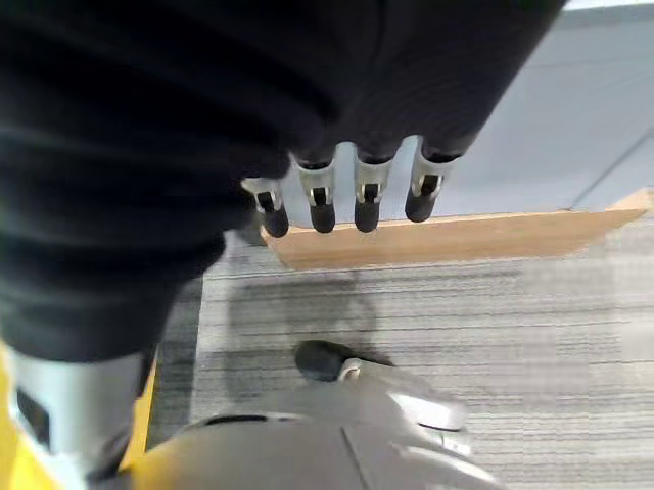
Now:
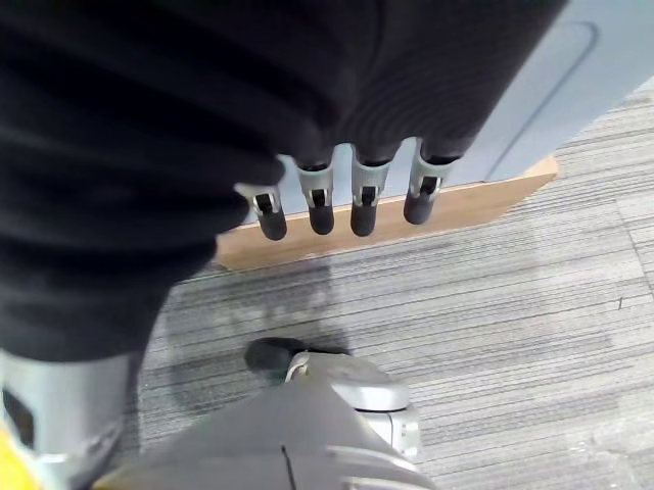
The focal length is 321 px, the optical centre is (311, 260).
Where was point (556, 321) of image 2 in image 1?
[629, 371]
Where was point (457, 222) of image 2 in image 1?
[529, 251]
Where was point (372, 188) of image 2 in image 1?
on the gripper
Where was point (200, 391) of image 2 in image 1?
[251, 380]
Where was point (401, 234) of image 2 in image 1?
[464, 256]
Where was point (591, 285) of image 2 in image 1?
out of view
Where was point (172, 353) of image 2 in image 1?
[229, 340]
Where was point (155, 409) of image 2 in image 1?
[208, 390]
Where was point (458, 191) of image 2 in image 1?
[536, 217]
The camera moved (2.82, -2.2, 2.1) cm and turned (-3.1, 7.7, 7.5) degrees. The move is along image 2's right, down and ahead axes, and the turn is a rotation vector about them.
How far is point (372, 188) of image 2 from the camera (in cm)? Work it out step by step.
Same point in image 1: it moves with the camera, so can't triangulate
Depth: about 17.8 cm
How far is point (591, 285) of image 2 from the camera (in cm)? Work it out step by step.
Same point in image 1: out of view, so can't triangulate
Depth: about 60.2 cm
